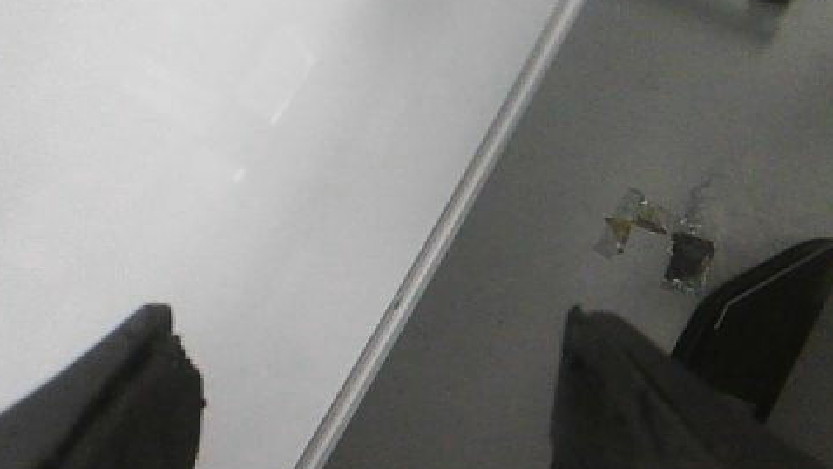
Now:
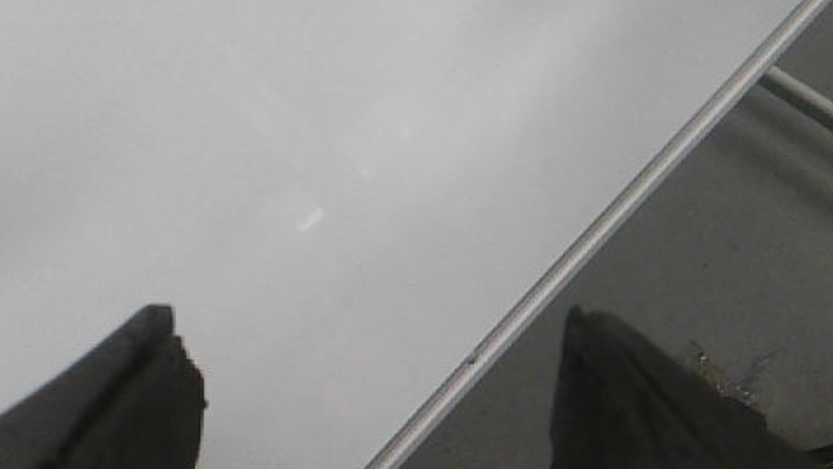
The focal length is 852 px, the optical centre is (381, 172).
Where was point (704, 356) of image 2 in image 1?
[645, 200]
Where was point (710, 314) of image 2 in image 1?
[642, 160]
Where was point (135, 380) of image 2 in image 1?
on the gripper
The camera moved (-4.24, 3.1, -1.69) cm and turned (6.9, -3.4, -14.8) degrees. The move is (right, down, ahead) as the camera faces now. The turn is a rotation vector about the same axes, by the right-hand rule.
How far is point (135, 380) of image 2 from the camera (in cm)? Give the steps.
In image 1: it moves with the camera, so can't triangulate
Depth by eye ≈ 9.6 cm
